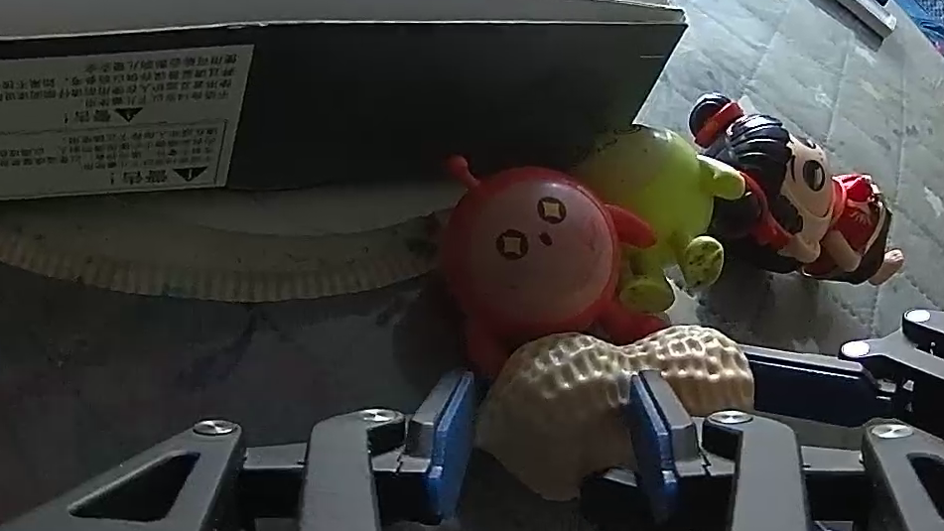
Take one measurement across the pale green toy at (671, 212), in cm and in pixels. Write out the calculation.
Real span ≈ 5.2 cm
Endpoints: (641, 126), (698, 286)
Apparent span = √((698 - 641)² + (286 - 126)²) = 170 px
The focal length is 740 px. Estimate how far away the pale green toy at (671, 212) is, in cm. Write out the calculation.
Distance from the camera = focal length × real span / apparent span = 740 × 5.2 / 170 = 22.6 cm
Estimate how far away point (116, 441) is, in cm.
14.3
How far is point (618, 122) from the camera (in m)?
0.261
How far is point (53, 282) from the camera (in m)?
0.158
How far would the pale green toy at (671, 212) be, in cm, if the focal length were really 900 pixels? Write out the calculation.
Distance from the camera = focal length × real span / apparent span = 900 × 5.2 / 170 = 27.5 cm
